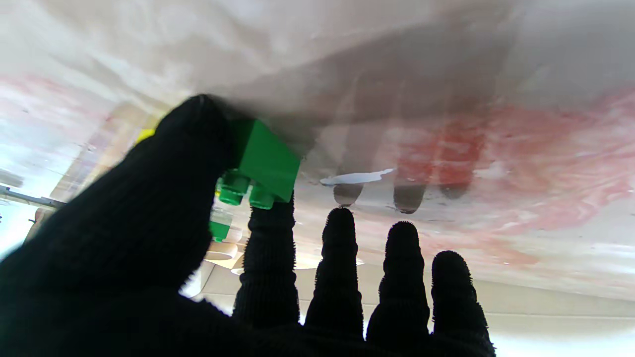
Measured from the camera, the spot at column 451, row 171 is 4.2 inches away.
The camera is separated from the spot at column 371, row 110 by 3.2 inches.
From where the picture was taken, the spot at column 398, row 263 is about 5.8 inches away.
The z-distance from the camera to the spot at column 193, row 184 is 2.6 inches.
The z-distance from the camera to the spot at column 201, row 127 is 3.1 inches.
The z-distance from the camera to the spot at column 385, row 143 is 3.8 inches.
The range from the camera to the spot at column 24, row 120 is 5.7 inches.
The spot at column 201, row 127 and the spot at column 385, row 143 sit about 2.4 inches from each other.
